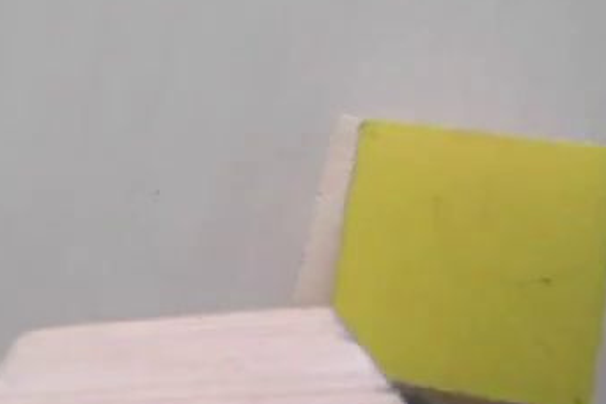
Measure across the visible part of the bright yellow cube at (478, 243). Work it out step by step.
True size ≈ 6.0 cm
Edge pixels: (455, 391), (495, 136)
Apparent size = √((495 - 455)² + (391 - 136)²) = 258 px
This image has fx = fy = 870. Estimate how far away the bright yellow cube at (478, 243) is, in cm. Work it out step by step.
Distance = focal length · true size / apparent size = 870 · 6.0 / 258 = 20.2 cm
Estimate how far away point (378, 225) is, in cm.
21.1
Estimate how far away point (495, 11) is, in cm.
34.0
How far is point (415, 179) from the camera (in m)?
0.209
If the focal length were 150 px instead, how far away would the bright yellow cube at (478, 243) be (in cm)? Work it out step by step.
Distance = focal length · true size / apparent size = 150 · 6.0 / 258 = 3.5 cm
